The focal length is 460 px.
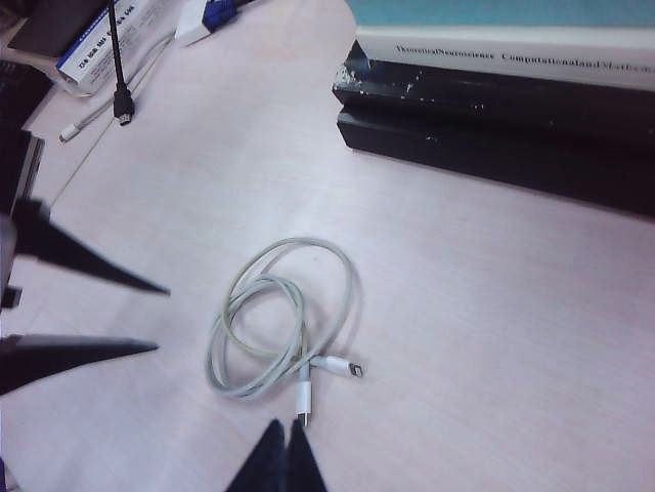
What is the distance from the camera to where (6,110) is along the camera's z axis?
0.601 metres

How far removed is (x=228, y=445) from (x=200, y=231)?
6.48 inches

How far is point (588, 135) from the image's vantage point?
0.709 feet

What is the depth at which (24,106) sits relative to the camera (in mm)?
614

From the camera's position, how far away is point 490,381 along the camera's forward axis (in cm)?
22.3

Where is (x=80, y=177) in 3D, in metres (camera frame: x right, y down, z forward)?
(-0.263, -0.069, 0.487)

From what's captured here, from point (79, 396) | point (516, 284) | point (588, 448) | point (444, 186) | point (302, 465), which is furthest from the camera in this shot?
point (79, 396)

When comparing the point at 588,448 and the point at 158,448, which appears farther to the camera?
the point at 158,448

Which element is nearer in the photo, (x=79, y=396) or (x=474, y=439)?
(x=474, y=439)

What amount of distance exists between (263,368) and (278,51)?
288 mm

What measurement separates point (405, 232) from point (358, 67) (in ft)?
0.352

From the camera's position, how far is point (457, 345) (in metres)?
0.237

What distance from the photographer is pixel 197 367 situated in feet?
1.006

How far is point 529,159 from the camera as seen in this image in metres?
0.239

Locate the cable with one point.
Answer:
[296,244]

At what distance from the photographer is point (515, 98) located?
232mm

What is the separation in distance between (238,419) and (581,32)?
0.264 m

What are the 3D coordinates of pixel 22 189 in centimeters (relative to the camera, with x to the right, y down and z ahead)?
(-16.2, -2.9, 24.3)
